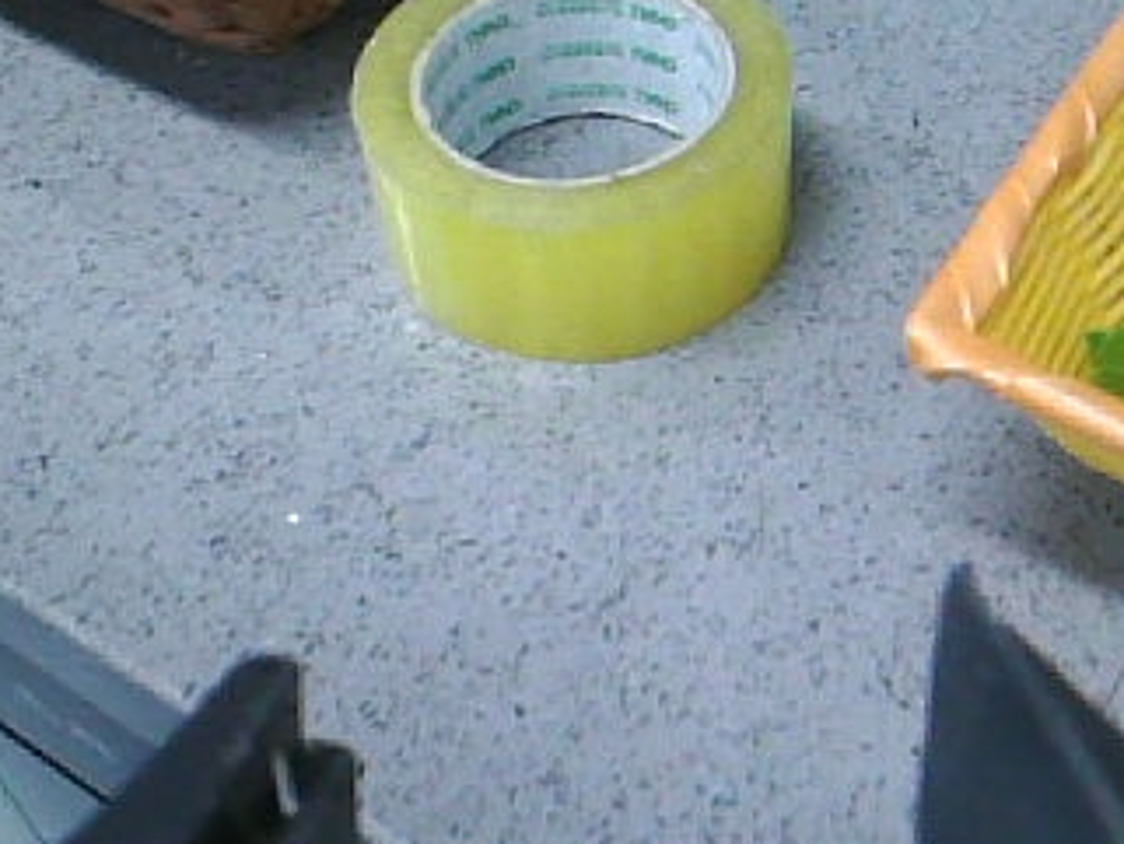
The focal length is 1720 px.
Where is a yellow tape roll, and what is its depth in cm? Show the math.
Location: (621, 264)
Edge pixels: (365, 150), (789, 150)
Span in pixels = 789 - 365 = 424 px
True span ~ 10.3 cm
Depth = focal length * true span / span in pixels = 1720 * 10.3 / 424 = 41.8 cm
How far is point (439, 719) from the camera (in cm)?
36.7
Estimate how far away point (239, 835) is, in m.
0.089
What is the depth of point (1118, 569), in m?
0.380
